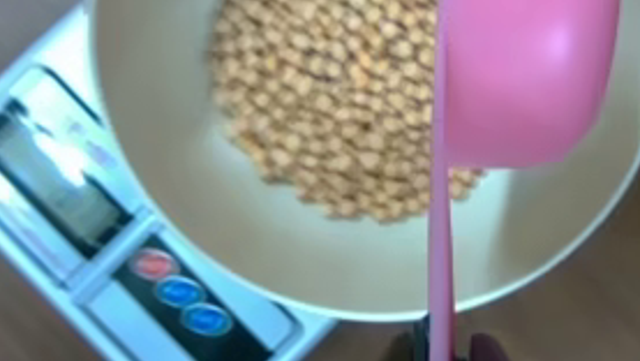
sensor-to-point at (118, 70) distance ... 22.6 cm
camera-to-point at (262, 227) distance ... 25.0 cm
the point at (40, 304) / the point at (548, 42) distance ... 25.7 cm
